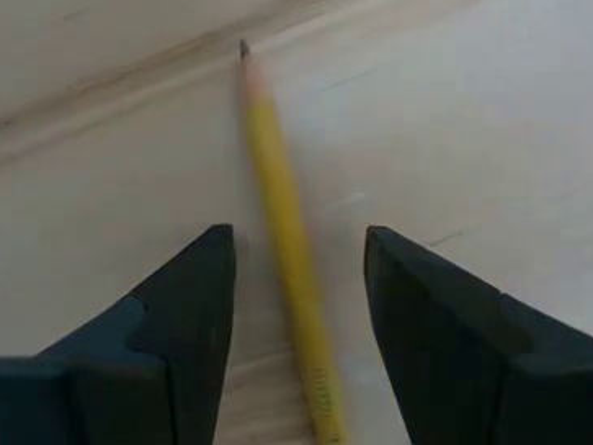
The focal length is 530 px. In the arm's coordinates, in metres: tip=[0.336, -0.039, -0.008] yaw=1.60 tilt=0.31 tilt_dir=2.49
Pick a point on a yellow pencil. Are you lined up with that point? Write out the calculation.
Yellow pencil: pixel (281, 224)
Going straight down, the gripper lands at: (299, 248)
Offset right in the picture ≈ -0.007 m
Offset up in the picture ≈ 0.008 m
Picture right, in the arm's axes = (cos(yaw), sin(yaw)) = (cos(1.60), sin(1.60)) = (-0.029, 1.000)
Picture up, in the arm's axes = (-sin(yaw), cos(yaw)) = (-1.000, -0.029)
Move = offset right × picture right + offset up × picture up = -0.007 × (-0.029, 1.000) + 0.008 × (-1.000, -0.029) = (-0.008, -0.007) m
Target = tip + move = (0.336, -0.039) + (-0.008, -0.007) = (0.328, -0.046) m
Length of the move = √((-0.008)² + (-0.007)²) = 0.011 m
Lined up (within 0.02 m)? 0.011 < 0.02, so yes
